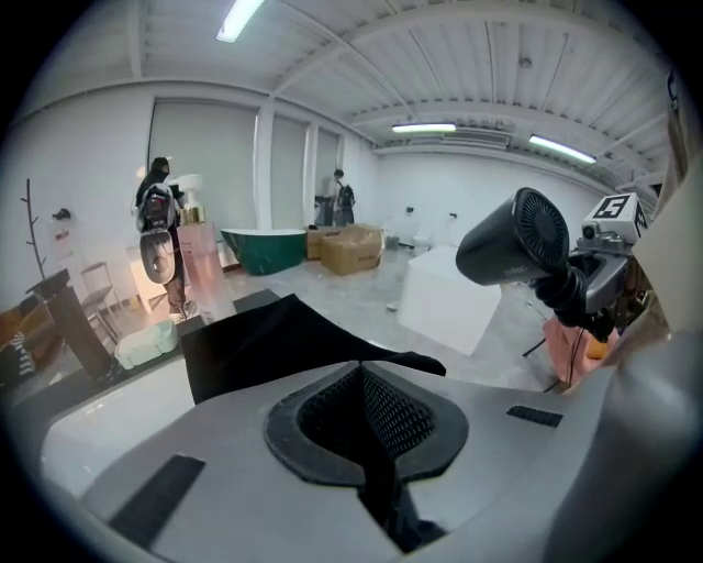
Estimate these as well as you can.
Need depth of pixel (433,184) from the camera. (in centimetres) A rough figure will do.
357

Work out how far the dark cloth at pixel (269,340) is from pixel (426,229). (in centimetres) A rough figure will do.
444

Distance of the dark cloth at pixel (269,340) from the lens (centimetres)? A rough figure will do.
25

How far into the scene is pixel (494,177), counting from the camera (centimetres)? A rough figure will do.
264

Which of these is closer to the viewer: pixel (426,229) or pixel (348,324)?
pixel (348,324)

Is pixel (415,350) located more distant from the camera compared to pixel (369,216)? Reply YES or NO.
NO

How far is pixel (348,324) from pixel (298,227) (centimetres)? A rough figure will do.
250

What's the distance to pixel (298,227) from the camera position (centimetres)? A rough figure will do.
314

